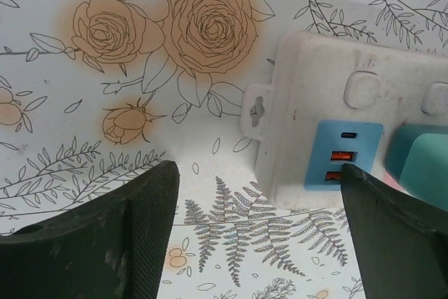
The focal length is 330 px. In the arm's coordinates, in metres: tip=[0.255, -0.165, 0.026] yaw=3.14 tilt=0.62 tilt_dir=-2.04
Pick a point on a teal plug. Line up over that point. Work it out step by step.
Teal plug: pixel (434, 160)
Where the gripper would land: (258, 168)
Gap right in the picture ≈ 0.060 m
Gap up in the picture ≈ 0.013 m
Picture right, in the arm's axes = (cos(yaw), sin(yaw)) = (cos(3.14), sin(3.14)) = (-1.000, 0.002)
Picture up, in the arm's axes = (-sin(yaw), cos(yaw)) = (-0.002, -1.000)
Move = gap right · picture right + gap up · picture up = 0.060 · (-1.000, 0.002) + 0.013 · (-0.002, -1.000) = (-0.060, -0.013) m
New position = tip + move = (0.255, -0.165) + (-0.060, -0.013) = (0.195, -0.178) m
Distance to move = √((-0.060)² + (-0.013)²) = 0.061 m
Lined up to begin with (within 0.02 m)? 0.061 ≥ 0.02, so no
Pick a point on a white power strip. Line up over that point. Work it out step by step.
White power strip: pixel (402, 87)
Where the gripper would land: (258, 168)
Gap right in the picture ≈ 0.063 m
Gap up in the picture ≈ 0.036 m
Picture right, in the arm's axes = (cos(yaw), sin(yaw)) = (cos(3.14), sin(3.14)) = (-1.000, 0.002)
Picture up, in the arm's axes = (-sin(yaw), cos(yaw)) = (-0.002, -1.000)
Move = gap right · picture right + gap up · picture up = 0.063 · (-1.000, 0.002) + 0.036 · (-0.002, -1.000) = (-0.063, -0.036) m
New position = tip + move = (0.255, -0.165) + (-0.063, -0.036) = (0.192, -0.201) m
Distance to move = √((-0.063)² + (-0.036)²) = 0.073 m
Lined up to begin with (within 0.02 m)? 0.073 ≥ 0.02, so no
